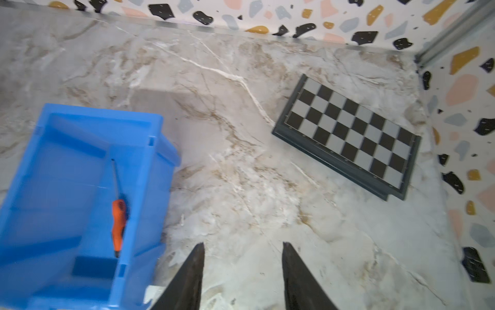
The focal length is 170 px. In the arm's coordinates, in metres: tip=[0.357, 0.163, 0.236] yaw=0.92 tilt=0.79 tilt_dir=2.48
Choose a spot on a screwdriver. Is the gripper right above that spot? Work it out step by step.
Screwdriver: at (118, 223)
Spot straight below the gripper: (240, 226)
Offset right in the picture ≈ -0.192 m
Offset up in the picture ≈ 0.007 m
Picture right, in the arm's axes = (cos(yaw), sin(yaw)) = (cos(0.92), sin(0.92)) = (0.606, 0.796)
Picture up, in the arm's axes = (-sin(yaw), cos(yaw)) = (-0.796, 0.606)
Move = offset right · picture right + offset up · picture up = -0.192 · (0.606, 0.796) + 0.007 · (-0.796, 0.606) = (-0.122, -0.149) m
New position = tip + move = (0.357, 0.163) + (-0.122, -0.149) = (0.235, 0.014) m
Length of the move = √((-0.122)² + (-0.149)²) = 0.193 m
Lined up (within 0.02 m)? 0.193 ≥ 0.02, so no
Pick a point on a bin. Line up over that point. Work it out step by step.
Bin: at (67, 166)
Spot straight below the gripper: (240, 226)
Offset right in the picture ≈ -0.249 m
Offset up in the picture ≈ 0.081 m
Picture right, in the arm's axes = (cos(yaw), sin(yaw)) = (cos(0.92), sin(0.92)) = (0.606, 0.796)
Picture up, in the arm's axes = (-sin(yaw), cos(yaw)) = (-0.796, 0.606)
Move = offset right · picture right + offset up · picture up = -0.249 · (0.606, 0.796) + 0.081 · (-0.796, 0.606) = (-0.215, -0.149) m
New position = tip + move = (0.357, 0.163) + (-0.215, -0.149) = (0.142, 0.014) m
Length of the move = √((-0.215)² + (-0.149)²) = 0.262 m
Lined up already (within 0.02 m)? 0.262 ≥ 0.02, so no
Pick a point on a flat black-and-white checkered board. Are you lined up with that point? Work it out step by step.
Flat black-and-white checkered board: at (351, 134)
Spot straight below the gripper: (240, 226)
Offset right in the picture ≈ 0.201 m
Offset up in the picture ≈ 0.145 m
Picture right, in the arm's axes = (cos(yaw), sin(yaw)) = (cos(0.92), sin(0.92)) = (0.606, 0.796)
Picture up, in the arm's axes = (-sin(yaw), cos(yaw)) = (-0.796, 0.606)
Move = offset right · picture right + offset up · picture up = 0.201 · (0.606, 0.796) + 0.145 · (-0.796, 0.606) = (0.006, 0.248) m
New position = tip + move = (0.357, 0.163) + (0.006, 0.248) = (0.363, 0.411) m
Length of the move = √(0.006² + 0.248²) = 0.248 m
Lined up (within 0.02 m)? 0.248 ≥ 0.02, so no
